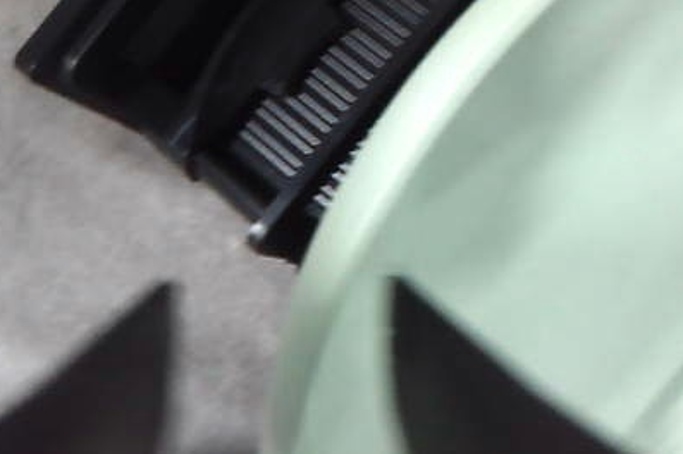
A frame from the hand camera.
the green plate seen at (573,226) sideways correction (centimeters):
right 5.9
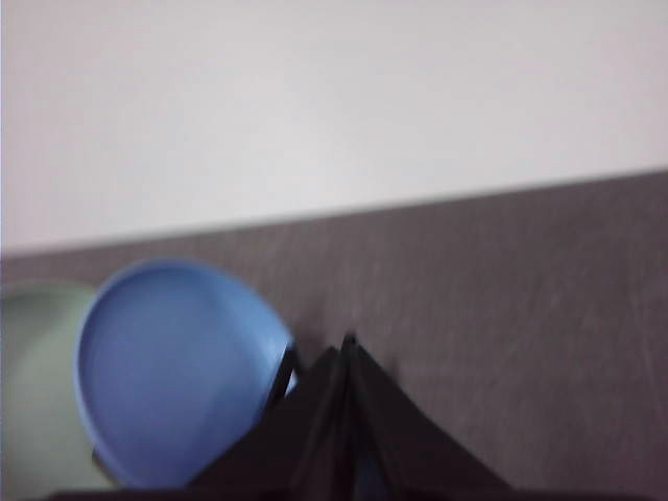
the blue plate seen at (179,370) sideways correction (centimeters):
left 12.3
